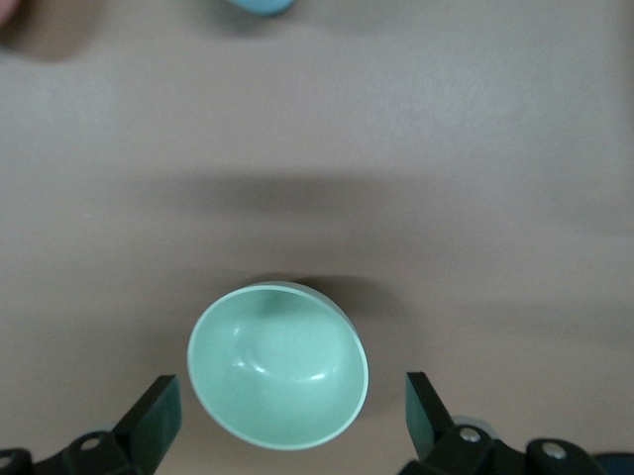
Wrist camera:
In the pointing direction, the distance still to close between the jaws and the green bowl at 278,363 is 16 centimetres.
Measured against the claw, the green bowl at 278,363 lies left.
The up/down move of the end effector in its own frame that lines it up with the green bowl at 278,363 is 7 centimetres down.
